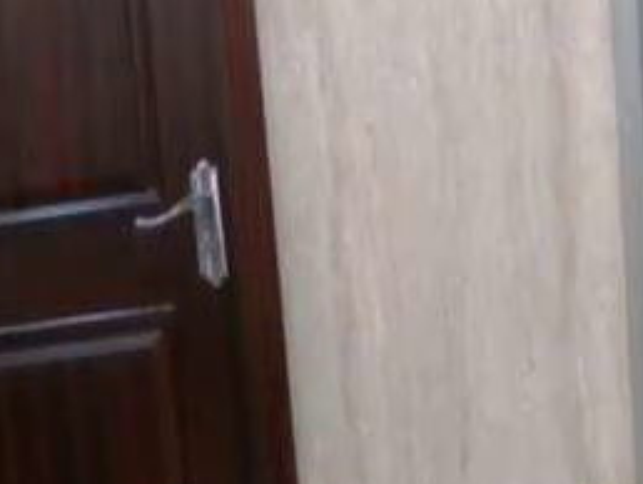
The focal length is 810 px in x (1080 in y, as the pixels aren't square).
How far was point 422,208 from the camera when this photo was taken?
1224 mm

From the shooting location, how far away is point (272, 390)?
4.036 ft

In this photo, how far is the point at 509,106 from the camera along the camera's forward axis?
120.5 centimetres

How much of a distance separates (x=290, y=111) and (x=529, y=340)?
447mm

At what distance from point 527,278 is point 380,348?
237 millimetres

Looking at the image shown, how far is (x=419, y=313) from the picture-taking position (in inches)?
48.57

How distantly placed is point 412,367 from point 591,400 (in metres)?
0.276

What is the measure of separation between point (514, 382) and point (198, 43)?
0.646 meters

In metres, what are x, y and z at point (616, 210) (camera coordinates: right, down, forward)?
(0.447, -0.035, 1.203)

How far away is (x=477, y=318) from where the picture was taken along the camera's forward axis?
122.8 centimetres

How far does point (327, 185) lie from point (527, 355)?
0.360 metres

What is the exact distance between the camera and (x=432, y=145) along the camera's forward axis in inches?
47.91

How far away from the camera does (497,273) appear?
4.007 ft

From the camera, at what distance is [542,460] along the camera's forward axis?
4.042 ft

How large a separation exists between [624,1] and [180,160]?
711 millimetres

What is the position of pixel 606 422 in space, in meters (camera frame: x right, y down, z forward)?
(0.439, 0.207, 1.222)

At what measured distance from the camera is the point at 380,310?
4.061 feet

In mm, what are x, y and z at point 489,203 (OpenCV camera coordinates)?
(257, -44, 1216)
